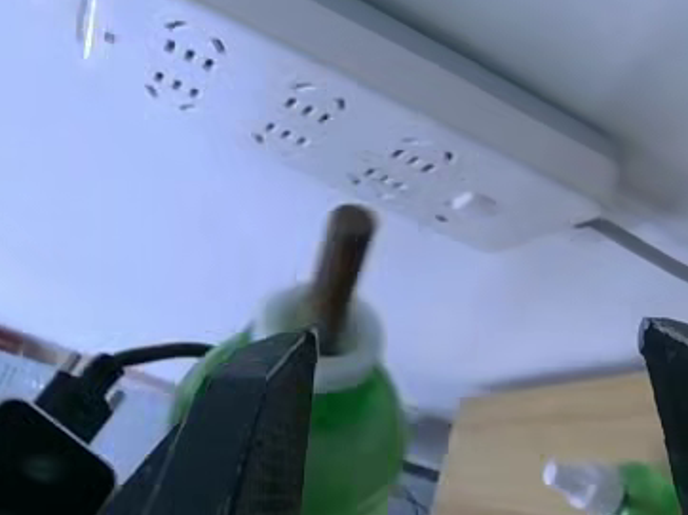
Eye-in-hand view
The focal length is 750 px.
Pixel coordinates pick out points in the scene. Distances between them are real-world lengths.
**Question:** What is the Euclidean distance between the spot at pixel (681, 192) and the spot at pixel (681, 158)?
**Answer:** roughly 2.3 centimetres

**Question:** What's the depth to the spot at pixel (574, 48)?
**Answer:** Maybe 22.6 centimetres.

**Question:** What's the length of the vector from the spot at pixel (618, 249) to the spot at pixel (574, 48)?
**Answer:** 13.1 centimetres

**Question:** From the camera, how far is the spot at pixel (225, 447)?
**Answer:** Close to 6.9 centimetres.

